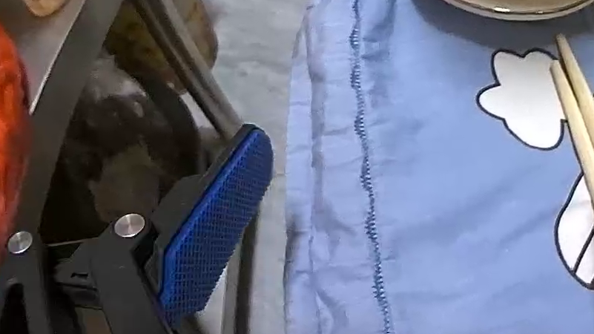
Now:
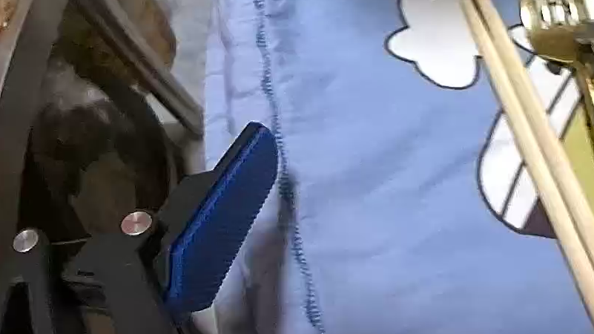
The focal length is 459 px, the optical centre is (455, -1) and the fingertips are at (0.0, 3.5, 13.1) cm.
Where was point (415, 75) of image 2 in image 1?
[504, 132]
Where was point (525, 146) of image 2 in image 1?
out of view
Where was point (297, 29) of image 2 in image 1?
[391, 73]
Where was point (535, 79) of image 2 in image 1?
out of view
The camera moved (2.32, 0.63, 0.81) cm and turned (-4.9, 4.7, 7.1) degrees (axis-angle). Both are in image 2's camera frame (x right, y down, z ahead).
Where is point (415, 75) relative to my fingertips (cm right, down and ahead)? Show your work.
Same point in image 1: (504, 132)
Lens distortion: small
Corrected for the turn = (504, 132) rotated by (4.9, -4.7, -7.1) degrees = (479, 85)
Shift in x = 479 - 415 = 64 px
Pixels from centre = 479 - 455 = 24 px
Depth = (focal length · move right - pixels from centre · move ahead) / shift = (459 · 2.32 - 24 · 0.81) / 64 = (1064.88 - 19.44) / 64 = 1045.44 / 64 = 16.3 cm
Right of the camera = (x - centre x) · depth / focal length = (415 - 455) · 16.3 / 459 = -1.4 cm
Down from the camera = (y - centre y) · depth / focal length = (75 - (-1)) · 16.3 / 459 = 2.7 cm
From the fingertips = (right, down, depth) - fingertips = (-1.4, 2.7, 16.3) - (0.0, 3.5, 13.1) = (-1.4, -0.8, 3.2) cm
Between the fingers? no
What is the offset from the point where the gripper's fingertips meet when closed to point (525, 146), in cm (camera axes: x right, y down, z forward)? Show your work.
Same point in image 1: out of view, so can't triangulate
Depth by eye ≈ 14.1 cm
Right of the camera ≈ 2.2 cm
Down from the camera ≈ 4.7 cm
From the fingertips = (right, down, depth) - fingertips = (2.2, 4.7, 14.1) - (0.0, 3.5, 13.1) = (2.2, 1.2, 1.0) cm
Between the fingers? maybe
